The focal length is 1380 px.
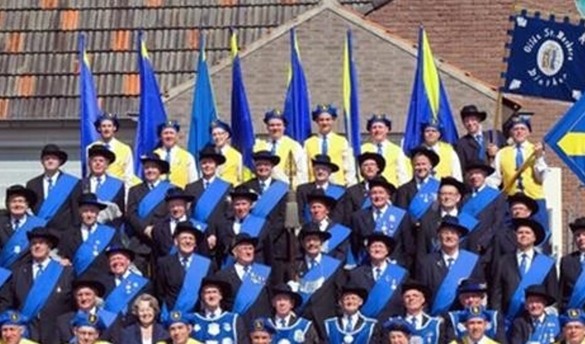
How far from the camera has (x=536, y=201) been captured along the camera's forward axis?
12718 mm

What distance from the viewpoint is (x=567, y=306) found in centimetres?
1187

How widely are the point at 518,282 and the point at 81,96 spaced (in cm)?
635

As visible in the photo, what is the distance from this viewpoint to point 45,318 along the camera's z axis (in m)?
12.0

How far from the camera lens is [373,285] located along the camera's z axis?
12035 mm

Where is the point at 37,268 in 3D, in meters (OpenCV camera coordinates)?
(-2.26, 0.85, 12.21)

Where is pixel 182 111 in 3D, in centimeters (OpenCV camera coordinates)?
(-140, -77, 1762)

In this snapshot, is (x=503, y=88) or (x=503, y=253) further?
(x=503, y=88)

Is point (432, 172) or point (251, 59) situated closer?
point (432, 172)

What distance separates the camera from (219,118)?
17328 millimetres

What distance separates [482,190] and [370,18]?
679 centimetres

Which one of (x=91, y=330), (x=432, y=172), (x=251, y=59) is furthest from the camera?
(x=251, y=59)

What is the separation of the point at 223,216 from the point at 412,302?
2.45 m

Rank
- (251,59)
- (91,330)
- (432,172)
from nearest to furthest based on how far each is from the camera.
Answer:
(91,330), (432,172), (251,59)

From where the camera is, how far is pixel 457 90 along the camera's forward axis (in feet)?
56.6

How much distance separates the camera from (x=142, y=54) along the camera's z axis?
16.0m

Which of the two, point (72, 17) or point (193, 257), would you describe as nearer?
point (193, 257)

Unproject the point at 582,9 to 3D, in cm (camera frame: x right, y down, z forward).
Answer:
(396, -222, 1887)

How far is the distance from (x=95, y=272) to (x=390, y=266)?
8.76 ft

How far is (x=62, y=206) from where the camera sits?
13.1 metres

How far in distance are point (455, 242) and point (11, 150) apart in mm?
8653

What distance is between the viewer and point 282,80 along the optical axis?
58.5 ft

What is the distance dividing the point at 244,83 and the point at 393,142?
205 cm
